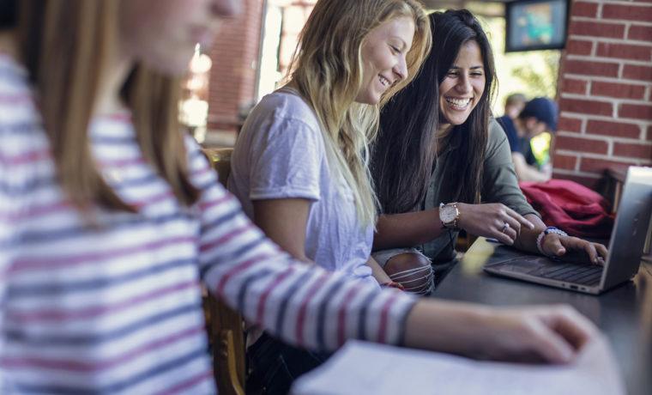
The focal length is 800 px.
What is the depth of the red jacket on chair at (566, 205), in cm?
268.0
